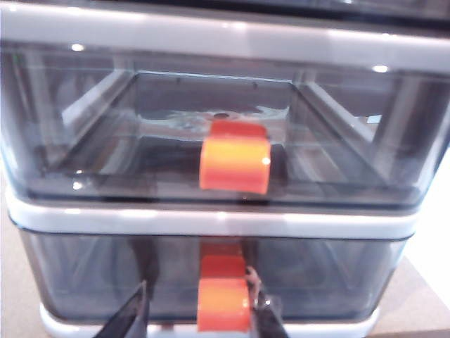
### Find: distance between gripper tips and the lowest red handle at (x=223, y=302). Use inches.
0.3

